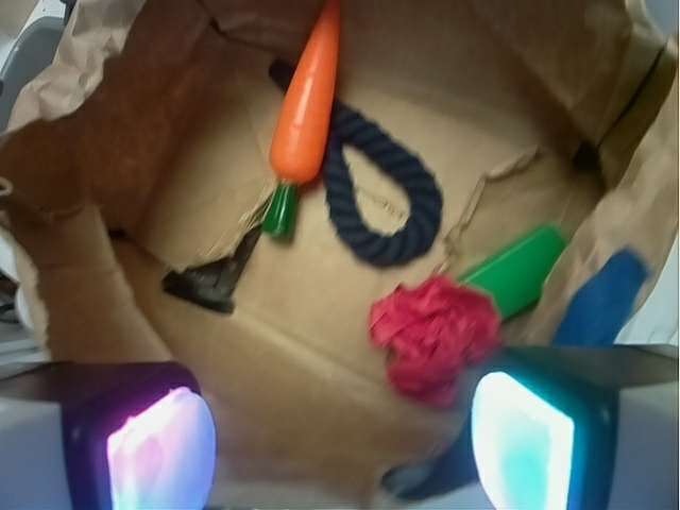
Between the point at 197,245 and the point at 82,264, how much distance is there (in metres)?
0.085

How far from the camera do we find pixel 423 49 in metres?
0.191

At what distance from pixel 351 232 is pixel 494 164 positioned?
0.092 m

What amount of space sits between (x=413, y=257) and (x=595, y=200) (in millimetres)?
104

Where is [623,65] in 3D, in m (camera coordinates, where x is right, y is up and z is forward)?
(0.128, 0.083, 0.132)

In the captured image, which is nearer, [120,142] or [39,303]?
[39,303]

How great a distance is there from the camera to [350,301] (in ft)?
0.680

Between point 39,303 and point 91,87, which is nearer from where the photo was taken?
point 39,303

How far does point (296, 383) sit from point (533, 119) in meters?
0.200

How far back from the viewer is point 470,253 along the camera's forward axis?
19.4cm

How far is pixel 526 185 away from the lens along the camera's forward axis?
18.8 centimetres

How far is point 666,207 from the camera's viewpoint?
3.19 inches

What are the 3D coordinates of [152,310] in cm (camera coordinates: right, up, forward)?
(-9.7, -2.9, 19.6)

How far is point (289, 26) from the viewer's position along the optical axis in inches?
8.09

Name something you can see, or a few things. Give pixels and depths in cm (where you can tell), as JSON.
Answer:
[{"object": "orange carrot", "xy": [305, 106], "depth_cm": 18.5}, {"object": "red paper", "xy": [436, 335], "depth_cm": 15.6}, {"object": "navy rope", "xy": [377, 197]}, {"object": "green block", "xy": [517, 271], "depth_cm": 17.8}]

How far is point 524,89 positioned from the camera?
0.180 metres

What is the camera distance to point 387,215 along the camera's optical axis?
0.675 feet

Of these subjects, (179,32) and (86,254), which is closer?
(86,254)
